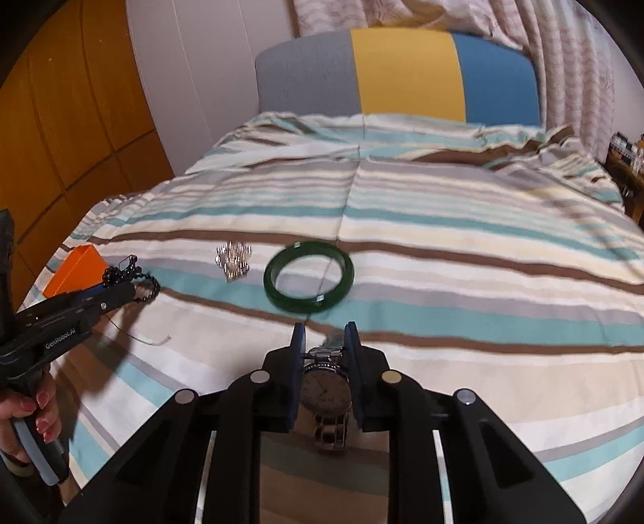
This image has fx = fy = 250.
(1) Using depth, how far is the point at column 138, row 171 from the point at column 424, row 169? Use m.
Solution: 1.574 m
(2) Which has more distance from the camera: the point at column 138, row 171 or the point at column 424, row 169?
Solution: the point at column 138, row 171
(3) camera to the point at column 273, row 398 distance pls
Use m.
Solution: 0.070 m
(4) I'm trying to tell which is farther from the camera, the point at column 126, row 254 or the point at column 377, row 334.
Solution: the point at column 126, row 254
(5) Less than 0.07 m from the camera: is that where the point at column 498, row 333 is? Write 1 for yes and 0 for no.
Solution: 0
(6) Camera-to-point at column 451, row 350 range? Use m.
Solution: 0.134 m
